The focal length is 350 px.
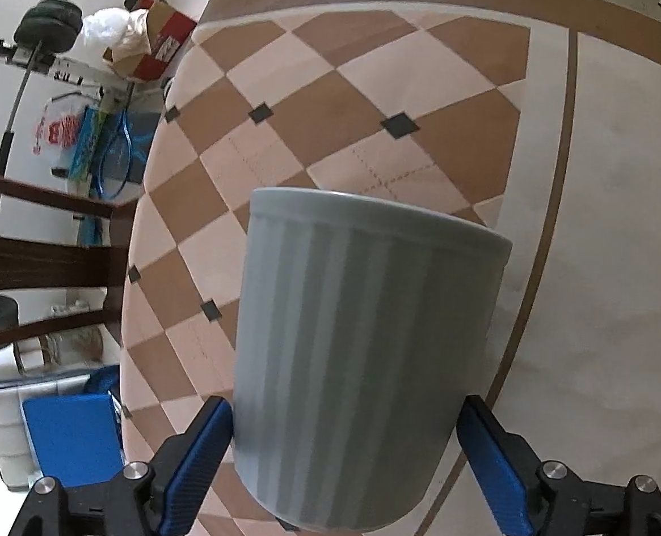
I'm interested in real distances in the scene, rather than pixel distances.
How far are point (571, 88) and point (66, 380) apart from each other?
118.5 cm

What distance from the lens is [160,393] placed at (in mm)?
227

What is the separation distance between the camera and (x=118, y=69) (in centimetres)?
122.5

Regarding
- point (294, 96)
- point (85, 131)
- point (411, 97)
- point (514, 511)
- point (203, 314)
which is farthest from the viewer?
point (85, 131)

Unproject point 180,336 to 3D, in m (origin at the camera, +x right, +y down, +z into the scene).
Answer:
(-0.101, 0.044, 0.215)

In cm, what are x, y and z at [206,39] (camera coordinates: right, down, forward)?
(-9.6, -17.9, 21.5)

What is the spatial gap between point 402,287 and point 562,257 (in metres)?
0.092

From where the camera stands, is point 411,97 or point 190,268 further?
point 190,268

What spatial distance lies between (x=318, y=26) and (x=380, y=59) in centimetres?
5.2

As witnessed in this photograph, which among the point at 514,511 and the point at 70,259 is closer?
the point at 514,511

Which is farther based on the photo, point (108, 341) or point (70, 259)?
point (108, 341)

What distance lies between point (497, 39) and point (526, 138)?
57 mm

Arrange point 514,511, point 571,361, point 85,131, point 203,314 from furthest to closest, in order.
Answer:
1. point 85,131
2. point 203,314
3. point 571,361
4. point 514,511

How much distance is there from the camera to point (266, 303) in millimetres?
89

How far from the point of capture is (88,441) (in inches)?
27.38

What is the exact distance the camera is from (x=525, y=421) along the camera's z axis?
126mm

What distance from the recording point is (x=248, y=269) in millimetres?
98

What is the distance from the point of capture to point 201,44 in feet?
0.712

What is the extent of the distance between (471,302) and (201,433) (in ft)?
0.275

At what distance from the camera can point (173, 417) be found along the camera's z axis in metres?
0.221

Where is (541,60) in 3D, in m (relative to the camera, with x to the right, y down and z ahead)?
(0.098, -0.103, 0.123)

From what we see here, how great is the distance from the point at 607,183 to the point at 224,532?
333mm

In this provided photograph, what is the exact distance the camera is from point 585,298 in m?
0.118
